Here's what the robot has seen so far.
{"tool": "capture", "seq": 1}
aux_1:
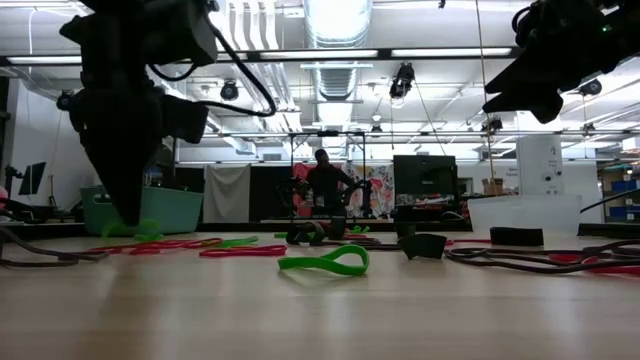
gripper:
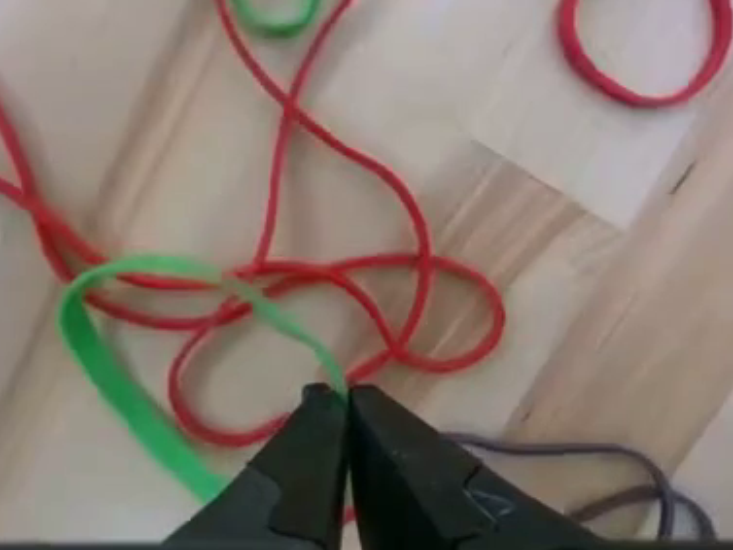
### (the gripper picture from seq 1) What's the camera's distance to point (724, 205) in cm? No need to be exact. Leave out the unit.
15

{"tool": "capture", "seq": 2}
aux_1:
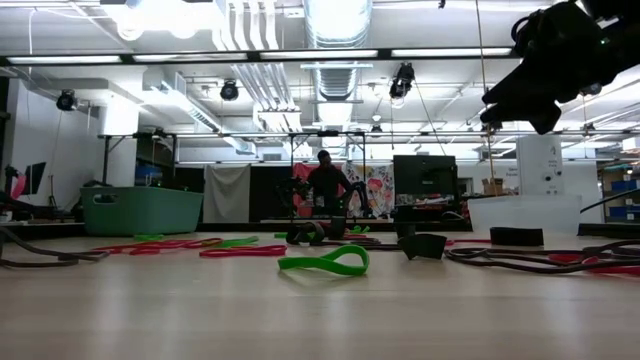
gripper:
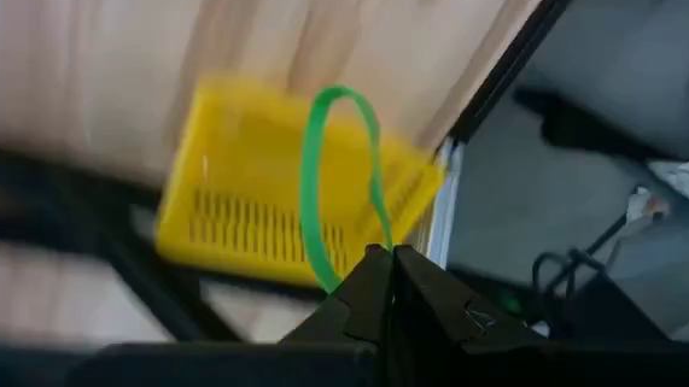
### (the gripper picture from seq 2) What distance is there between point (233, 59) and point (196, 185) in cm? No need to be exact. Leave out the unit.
9

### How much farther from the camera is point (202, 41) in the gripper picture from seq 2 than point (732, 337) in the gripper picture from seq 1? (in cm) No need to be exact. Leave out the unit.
8

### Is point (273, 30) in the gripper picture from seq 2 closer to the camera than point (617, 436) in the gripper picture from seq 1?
No

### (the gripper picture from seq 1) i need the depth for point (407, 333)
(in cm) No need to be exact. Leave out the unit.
13

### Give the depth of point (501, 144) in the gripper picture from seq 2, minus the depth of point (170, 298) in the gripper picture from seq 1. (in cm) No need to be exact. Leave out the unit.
20

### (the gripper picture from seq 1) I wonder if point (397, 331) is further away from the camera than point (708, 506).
No

